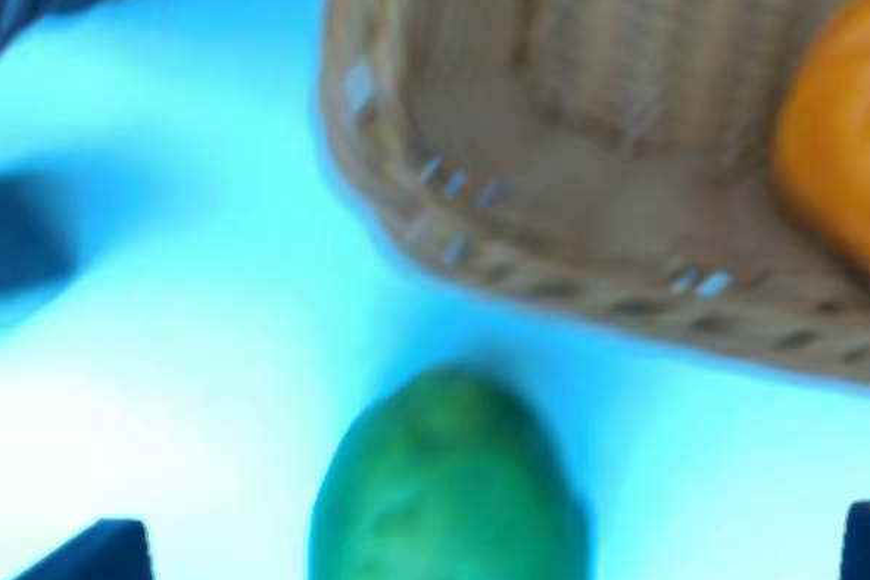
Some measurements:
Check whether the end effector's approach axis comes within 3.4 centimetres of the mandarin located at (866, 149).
Nope

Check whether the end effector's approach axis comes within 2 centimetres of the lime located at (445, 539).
Nope

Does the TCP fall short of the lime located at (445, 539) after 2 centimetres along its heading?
Yep

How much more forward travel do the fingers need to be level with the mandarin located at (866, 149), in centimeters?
Approximately 7.0 centimetres

